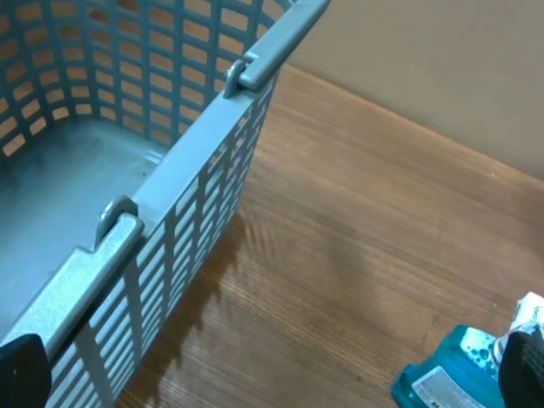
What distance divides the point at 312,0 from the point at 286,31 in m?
0.044

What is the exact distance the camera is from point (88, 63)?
0.463m

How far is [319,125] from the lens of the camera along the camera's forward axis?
62.2 centimetres

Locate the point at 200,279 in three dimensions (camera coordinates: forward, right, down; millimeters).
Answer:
(458, -72, 76)

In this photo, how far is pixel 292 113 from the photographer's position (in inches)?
24.82

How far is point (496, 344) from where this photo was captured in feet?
0.979

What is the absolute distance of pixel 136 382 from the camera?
0.390 metres

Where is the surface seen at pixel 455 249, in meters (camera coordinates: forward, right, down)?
(0.528, 0.217, 0.053)

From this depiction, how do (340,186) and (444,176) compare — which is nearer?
(340,186)

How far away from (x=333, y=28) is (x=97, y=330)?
554 mm

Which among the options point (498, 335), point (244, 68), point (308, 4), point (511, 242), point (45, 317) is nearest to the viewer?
point (45, 317)

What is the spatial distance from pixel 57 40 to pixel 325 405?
429 mm

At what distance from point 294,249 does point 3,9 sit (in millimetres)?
353

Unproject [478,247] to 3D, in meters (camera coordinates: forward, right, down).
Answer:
(0.532, 0.246, 0.052)

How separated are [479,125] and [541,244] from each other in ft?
0.602

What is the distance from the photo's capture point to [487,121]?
0.618 m

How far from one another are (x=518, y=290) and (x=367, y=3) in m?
0.405

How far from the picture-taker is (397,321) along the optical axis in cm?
46.1

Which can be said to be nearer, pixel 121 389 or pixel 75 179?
pixel 121 389

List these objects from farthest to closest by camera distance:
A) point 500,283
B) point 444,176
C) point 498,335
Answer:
point 444,176, point 500,283, point 498,335

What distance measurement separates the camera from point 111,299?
207 mm

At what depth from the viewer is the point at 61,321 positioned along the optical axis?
0.436ft

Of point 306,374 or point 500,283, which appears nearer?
point 306,374
